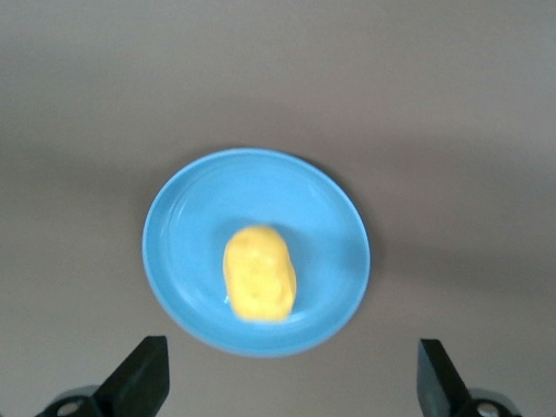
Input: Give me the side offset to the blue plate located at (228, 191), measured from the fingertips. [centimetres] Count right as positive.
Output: -7.0
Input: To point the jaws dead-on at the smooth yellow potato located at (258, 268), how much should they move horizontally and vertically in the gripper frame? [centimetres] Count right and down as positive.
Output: [-4.1, 2.0]
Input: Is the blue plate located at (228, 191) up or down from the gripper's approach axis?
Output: up
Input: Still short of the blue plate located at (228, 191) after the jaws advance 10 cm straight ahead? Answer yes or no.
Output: Yes.
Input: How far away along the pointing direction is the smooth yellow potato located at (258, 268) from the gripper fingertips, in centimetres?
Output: 17.5
